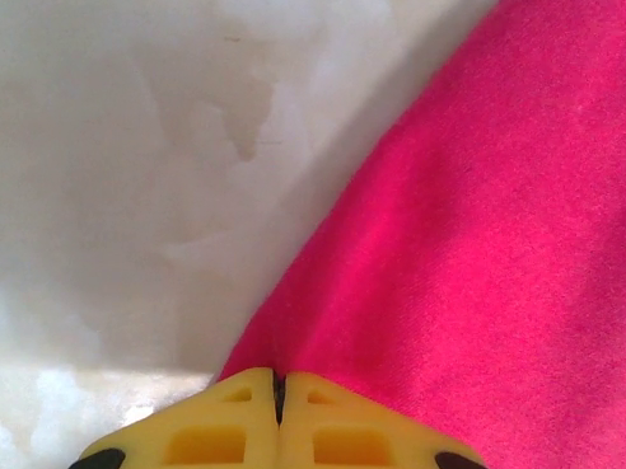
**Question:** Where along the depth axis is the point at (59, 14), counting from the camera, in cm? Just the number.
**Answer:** 7

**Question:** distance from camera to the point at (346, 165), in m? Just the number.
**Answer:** 0.09

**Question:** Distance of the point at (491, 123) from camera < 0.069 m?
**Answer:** Nope

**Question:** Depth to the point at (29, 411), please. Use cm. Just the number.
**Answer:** 10

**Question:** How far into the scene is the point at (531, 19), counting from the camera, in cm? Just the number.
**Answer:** 8

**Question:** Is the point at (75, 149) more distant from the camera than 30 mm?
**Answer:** Yep

